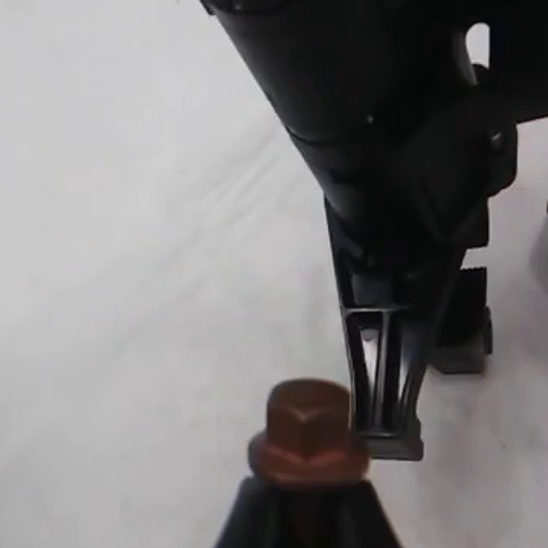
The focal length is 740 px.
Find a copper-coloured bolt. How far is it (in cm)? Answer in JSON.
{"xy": [307, 446], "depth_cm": 10.4}
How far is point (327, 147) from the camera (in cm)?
19.4
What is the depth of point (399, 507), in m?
0.30
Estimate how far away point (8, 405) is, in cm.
34.9
